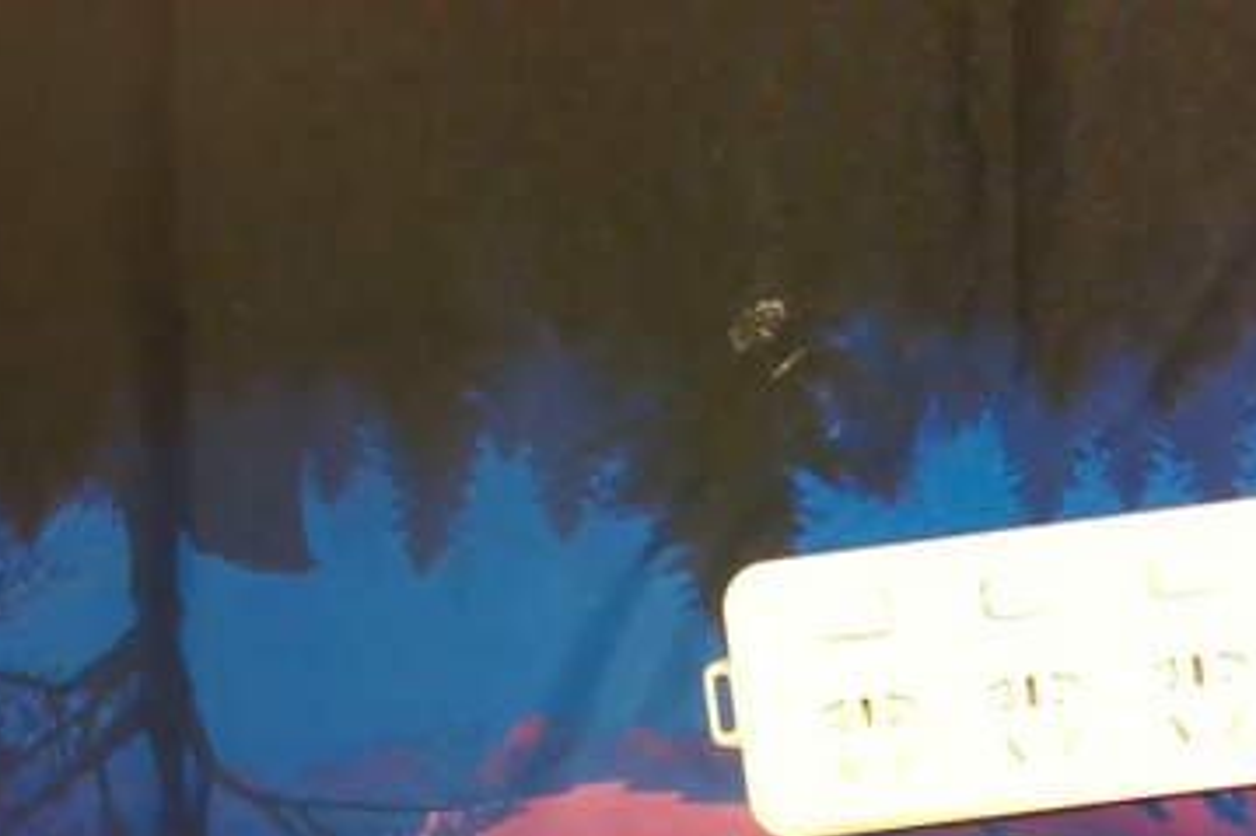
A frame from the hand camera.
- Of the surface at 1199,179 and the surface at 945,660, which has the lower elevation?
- the surface at 1199,179
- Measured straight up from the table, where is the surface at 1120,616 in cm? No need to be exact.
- about 3 cm
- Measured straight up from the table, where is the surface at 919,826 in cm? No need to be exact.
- about 2 cm
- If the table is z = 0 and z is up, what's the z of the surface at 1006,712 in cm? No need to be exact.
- about 3 cm
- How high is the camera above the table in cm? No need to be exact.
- about 43 cm
